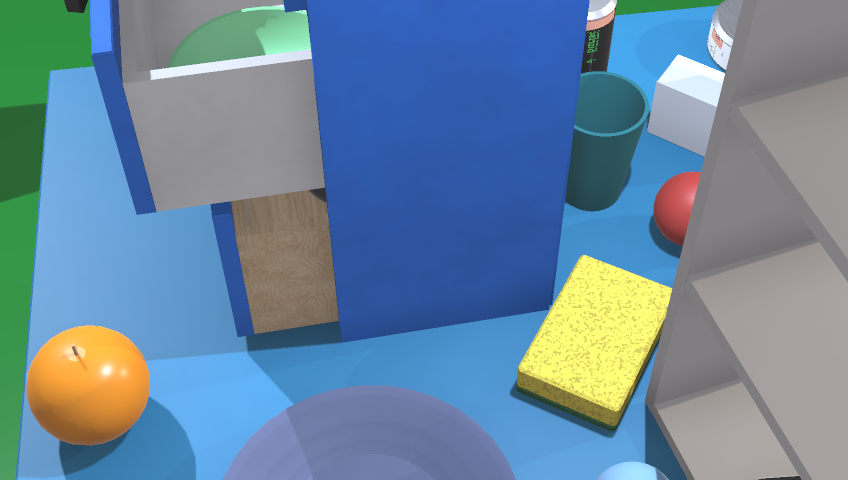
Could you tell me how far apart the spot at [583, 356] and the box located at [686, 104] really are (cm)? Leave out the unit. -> 24.7
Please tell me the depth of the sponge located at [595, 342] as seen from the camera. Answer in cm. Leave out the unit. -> 84.1
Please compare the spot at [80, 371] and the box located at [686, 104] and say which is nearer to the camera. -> spot at [80, 371]
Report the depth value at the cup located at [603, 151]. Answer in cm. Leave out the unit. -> 89.1
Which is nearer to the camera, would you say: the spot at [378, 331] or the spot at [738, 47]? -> spot at [738, 47]
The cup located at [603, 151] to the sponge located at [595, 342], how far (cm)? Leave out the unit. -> 14.5
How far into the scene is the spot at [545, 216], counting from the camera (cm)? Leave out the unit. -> 81.1
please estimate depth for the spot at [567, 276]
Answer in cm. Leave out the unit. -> 91.4
